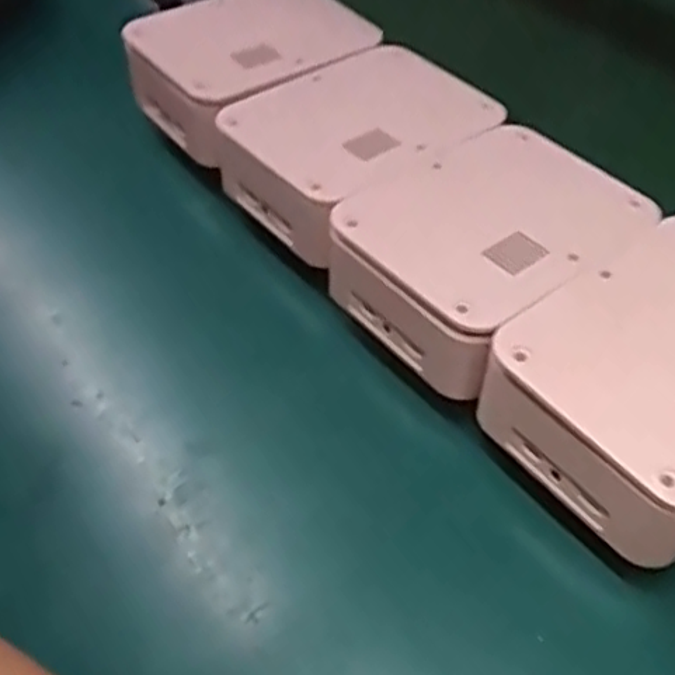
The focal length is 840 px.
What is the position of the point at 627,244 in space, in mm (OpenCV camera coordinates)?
(123, -39, 359)

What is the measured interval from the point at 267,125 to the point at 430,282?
0.461ft

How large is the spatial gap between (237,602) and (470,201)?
0.655ft

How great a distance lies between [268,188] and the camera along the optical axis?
0.410m

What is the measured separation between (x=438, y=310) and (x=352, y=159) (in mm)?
108

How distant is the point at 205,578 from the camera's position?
1.115 feet

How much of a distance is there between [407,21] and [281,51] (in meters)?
0.296

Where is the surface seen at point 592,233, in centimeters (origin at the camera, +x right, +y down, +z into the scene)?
(11.0, -4.5, 36.5)

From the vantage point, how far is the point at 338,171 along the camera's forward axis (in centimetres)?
39.5

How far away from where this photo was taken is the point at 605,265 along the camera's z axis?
0.348m

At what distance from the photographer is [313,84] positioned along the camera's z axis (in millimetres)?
447

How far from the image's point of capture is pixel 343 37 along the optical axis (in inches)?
18.54

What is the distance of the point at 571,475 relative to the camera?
30.8cm

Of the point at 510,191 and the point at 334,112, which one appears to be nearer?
the point at 510,191

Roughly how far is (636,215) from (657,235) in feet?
0.051

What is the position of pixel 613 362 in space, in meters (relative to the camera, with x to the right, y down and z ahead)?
(0.103, 0.009, 0.313)

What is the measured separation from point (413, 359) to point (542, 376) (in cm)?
7.2

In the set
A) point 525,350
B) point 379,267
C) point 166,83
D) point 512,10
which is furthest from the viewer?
point 512,10

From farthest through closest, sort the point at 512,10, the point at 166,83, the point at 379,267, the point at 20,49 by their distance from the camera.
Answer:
the point at 512,10, the point at 20,49, the point at 166,83, the point at 379,267

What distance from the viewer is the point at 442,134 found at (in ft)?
1.354

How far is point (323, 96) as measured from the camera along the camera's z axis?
440 mm

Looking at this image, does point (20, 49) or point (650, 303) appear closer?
point (650, 303)

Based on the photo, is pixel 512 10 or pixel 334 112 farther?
pixel 512 10
